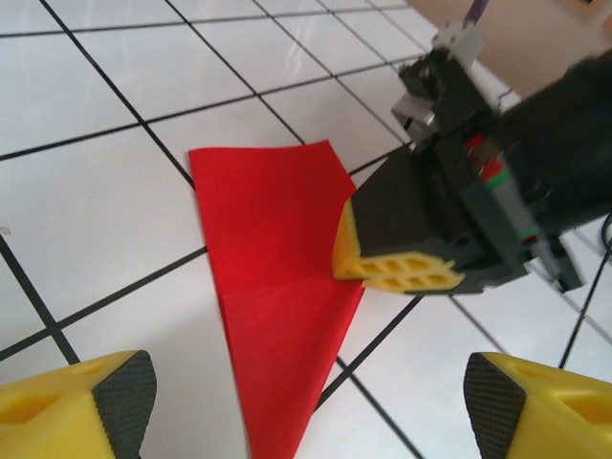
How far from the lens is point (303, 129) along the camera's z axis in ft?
1.002

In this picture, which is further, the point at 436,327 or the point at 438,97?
the point at 436,327

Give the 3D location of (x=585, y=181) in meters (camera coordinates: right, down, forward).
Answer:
(0.098, -0.018, 0.130)

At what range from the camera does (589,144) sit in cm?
12.7

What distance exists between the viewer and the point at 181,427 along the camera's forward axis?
15.9 cm

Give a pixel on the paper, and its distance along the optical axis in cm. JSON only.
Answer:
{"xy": [273, 287], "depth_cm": 21.2}

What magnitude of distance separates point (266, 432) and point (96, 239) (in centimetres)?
12.6

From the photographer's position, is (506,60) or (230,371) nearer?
(230,371)

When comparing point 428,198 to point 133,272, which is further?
point 133,272

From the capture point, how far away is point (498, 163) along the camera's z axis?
0.389 feet

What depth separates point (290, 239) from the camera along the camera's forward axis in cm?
23.4

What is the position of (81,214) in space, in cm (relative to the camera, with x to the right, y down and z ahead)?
(-11.6, -0.9, 19.6)

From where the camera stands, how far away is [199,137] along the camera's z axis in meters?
0.258

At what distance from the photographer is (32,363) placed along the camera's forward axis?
15.3cm

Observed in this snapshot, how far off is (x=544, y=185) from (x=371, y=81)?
29.7cm

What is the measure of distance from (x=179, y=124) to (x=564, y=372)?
0.250 meters

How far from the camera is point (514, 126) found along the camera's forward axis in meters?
0.142

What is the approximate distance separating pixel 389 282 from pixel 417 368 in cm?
6.3
